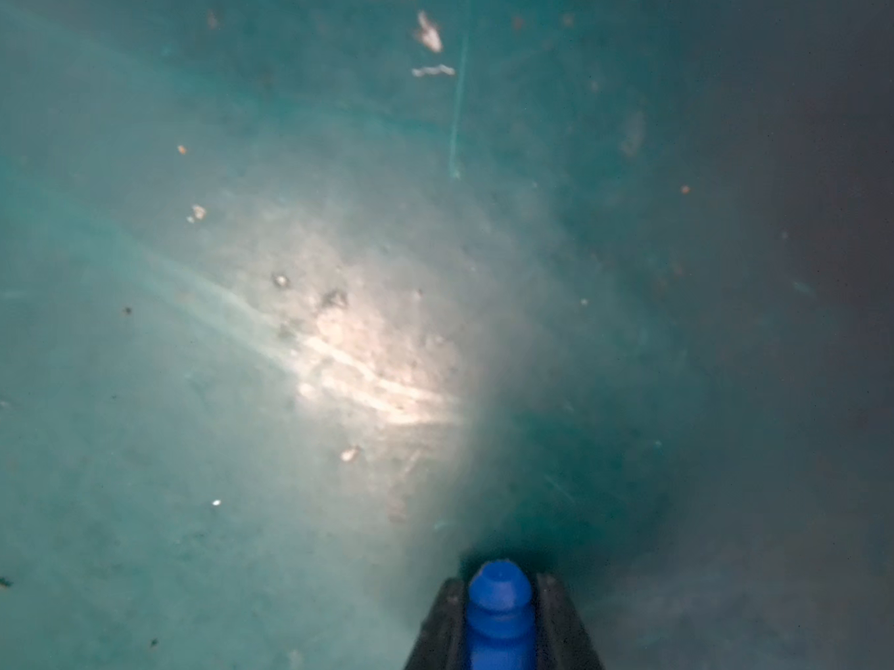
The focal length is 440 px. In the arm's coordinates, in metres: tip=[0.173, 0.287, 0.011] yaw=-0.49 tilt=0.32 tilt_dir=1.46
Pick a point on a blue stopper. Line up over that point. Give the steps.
Blue stopper: pixel (500, 593)
Spot straight below the gripper: (493, 608)
Error right in the image ~ 0.002 m
Error up in the image ~ 0.010 m
Image right, in the arm's axes = (cos(yaw), sin(yaw)) = (cos(-0.49), sin(-0.49)) = (0.882, -0.471)
Image up, in the arm's axes = (-sin(yaw), cos(yaw)) = (0.471, 0.882)
Move = error right * image right + error up * image up = 0.002 * (0.882, -0.471) + 0.010 * (0.471, 0.882) = (0.006, 0.008) m
Goal = tip + move = (0.173, 0.287) + (0.006, 0.008) = (0.179, 0.295) m
Length of the move = sqrt(0.006**2 + 0.008**2) = 0.010 m
Lined up already (within 0.02 m)? 0.010 < 0.02, so yes
